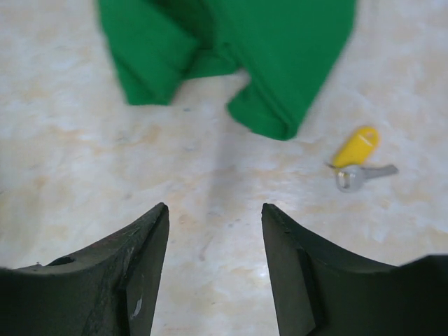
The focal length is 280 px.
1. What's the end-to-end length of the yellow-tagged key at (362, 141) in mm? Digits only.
43
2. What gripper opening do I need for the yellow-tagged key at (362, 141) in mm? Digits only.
23
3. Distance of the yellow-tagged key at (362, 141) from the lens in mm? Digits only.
236
